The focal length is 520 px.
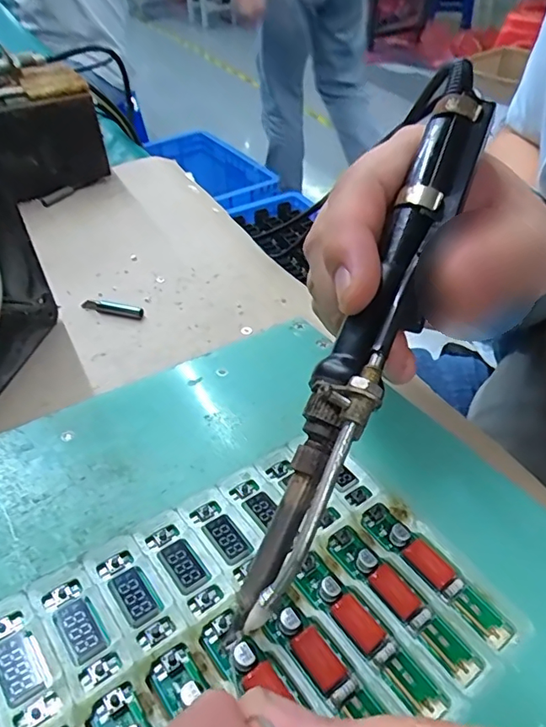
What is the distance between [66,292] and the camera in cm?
32.9

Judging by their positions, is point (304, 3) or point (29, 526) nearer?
point (29, 526)

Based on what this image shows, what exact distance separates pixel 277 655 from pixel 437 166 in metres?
0.16

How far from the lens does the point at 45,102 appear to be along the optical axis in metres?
0.39

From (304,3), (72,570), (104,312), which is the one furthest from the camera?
(304,3)

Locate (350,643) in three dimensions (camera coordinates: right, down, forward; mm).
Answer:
(23, 82, 154)

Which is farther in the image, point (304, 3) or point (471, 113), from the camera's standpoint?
point (304, 3)

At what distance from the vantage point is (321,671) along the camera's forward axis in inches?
5.78

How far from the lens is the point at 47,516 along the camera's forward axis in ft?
0.57

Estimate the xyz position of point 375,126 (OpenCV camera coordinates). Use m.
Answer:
(0.336, -0.779, 1.719)

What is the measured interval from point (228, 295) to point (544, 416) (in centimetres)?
19.5

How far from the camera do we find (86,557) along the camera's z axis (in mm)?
164

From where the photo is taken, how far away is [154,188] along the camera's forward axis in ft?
1.44

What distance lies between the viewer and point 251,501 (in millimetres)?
186

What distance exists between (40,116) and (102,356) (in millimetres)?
218

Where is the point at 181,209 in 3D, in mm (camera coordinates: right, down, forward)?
(-74, -125, 424)

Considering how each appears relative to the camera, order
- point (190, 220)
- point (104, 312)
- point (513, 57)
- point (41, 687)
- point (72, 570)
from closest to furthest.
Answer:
point (41, 687)
point (72, 570)
point (104, 312)
point (190, 220)
point (513, 57)

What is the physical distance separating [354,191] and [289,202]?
3.619 feet

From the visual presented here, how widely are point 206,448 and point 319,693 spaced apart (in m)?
0.09

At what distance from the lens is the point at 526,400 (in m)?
0.31

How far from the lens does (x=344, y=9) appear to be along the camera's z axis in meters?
1.49

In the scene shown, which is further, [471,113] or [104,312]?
[104,312]
